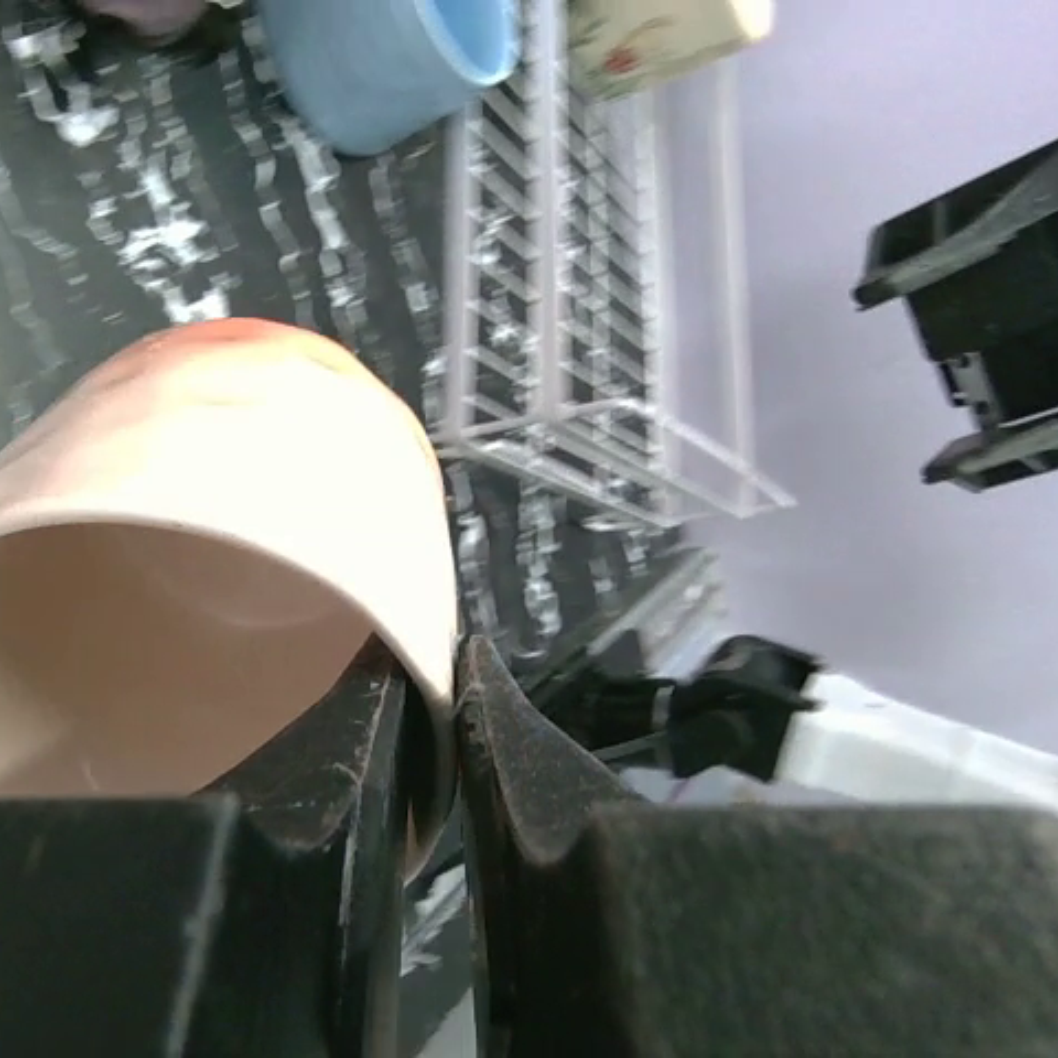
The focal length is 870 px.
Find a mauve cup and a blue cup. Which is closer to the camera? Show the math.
Mauve cup: at (179, 556), depth: about 18.0 cm
Blue cup: at (375, 71), depth: about 39.1 cm
Compare the depths: 18.0 < 39.1
Answer: mauve cup
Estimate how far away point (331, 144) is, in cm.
43.3
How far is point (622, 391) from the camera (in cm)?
70.2
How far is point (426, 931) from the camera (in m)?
0.45
